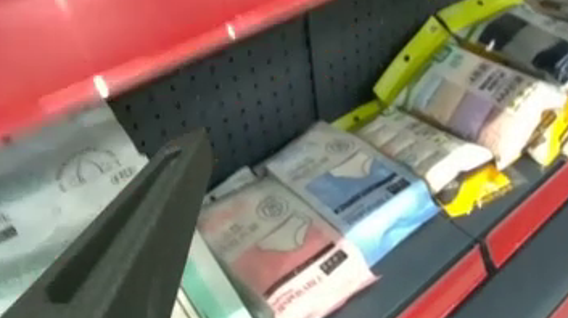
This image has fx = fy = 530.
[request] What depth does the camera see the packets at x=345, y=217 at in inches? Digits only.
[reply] 22.9
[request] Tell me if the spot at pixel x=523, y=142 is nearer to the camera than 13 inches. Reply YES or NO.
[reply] NO
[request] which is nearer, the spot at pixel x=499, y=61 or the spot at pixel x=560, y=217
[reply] spot at pixel x=499, y=61
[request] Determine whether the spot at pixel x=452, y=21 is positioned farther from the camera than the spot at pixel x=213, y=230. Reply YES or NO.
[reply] YES
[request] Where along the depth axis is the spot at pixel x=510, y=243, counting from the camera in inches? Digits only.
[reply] 24.0
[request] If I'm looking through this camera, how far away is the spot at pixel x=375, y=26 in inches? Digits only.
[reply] 30.6
